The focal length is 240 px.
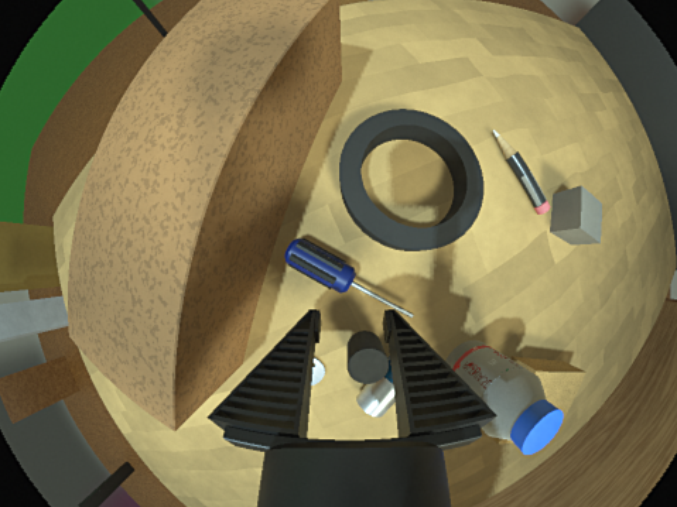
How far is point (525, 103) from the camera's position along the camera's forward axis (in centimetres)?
16.9

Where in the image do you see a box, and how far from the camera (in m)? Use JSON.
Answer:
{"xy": [198, 192], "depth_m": 0.077}

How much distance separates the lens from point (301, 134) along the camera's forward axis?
143mm

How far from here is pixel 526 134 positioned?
0.552 ft

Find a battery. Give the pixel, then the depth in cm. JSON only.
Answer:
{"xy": [378, 396], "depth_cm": 14.4}

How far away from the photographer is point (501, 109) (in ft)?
0.557

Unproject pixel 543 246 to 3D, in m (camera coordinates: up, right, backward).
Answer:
(0.008, 0.192, -0.166)

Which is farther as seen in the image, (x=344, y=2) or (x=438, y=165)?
(x=344, y=2)

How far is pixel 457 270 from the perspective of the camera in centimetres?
16.9

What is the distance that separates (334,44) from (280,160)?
0.310 ft

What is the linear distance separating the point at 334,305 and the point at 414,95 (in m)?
0.193

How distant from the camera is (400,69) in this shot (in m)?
0.174

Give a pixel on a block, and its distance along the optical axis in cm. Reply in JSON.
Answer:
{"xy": [577, 216], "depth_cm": 12.9}

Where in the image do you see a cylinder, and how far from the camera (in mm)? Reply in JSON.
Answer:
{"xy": [366, 358], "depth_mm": 134}

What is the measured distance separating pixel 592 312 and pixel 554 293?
9.5 cm

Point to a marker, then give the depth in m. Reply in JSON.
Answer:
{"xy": [523, 175], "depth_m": 0.155}

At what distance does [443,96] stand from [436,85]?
1.5cm

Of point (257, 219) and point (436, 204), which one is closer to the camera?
point (257, 219)

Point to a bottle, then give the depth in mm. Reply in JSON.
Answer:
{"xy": [508, 396], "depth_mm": 91}

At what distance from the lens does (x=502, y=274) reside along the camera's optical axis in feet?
0.548

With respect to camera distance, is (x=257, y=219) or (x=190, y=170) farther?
(x=257, y=219)

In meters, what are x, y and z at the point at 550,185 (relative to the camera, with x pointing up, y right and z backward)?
(0.071, 0.212, -0.166)

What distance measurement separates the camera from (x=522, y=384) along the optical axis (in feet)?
0.297
